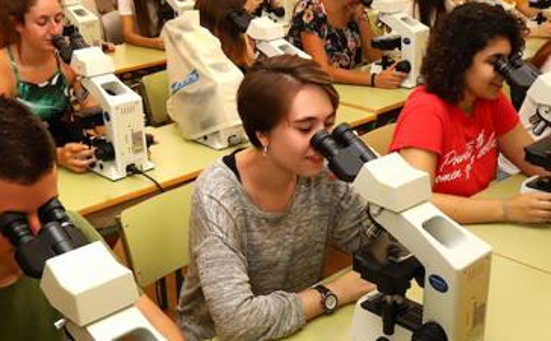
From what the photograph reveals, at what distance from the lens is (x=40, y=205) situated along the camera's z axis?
1.09 m

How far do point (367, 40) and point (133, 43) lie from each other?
148 cm

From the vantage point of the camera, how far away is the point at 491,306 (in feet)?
5.24

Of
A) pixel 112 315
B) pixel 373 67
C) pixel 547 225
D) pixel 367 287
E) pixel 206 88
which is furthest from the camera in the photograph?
pixel 373 67

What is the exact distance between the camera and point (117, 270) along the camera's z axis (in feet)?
3.02

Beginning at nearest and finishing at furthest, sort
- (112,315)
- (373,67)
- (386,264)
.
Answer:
1. (112,315)
2. (386,264)
3. (373,67)

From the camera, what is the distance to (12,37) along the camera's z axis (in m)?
2.72

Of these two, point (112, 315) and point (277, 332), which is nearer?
point (112, 315)

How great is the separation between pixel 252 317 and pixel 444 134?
904 mm

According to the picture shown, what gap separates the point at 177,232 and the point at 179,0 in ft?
7.46

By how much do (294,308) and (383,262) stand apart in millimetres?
268

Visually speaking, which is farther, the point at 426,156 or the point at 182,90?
the point at 182,90

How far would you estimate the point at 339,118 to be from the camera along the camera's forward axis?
2993mm

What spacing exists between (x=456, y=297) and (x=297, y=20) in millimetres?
2509

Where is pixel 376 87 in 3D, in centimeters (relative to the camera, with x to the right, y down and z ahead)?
(47, -39, 348)

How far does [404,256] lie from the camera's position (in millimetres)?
1343

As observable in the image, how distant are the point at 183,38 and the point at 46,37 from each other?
0.49 meters

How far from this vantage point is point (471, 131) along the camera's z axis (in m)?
2.18

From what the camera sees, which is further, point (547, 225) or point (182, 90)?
point (182, 90)

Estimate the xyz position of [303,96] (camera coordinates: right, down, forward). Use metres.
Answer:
(0.06, -0.16, 1.60)

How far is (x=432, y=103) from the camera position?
6.84 ft

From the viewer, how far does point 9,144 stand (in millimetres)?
1083

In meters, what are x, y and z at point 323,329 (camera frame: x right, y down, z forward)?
(0.10, 0.33, 1.53)
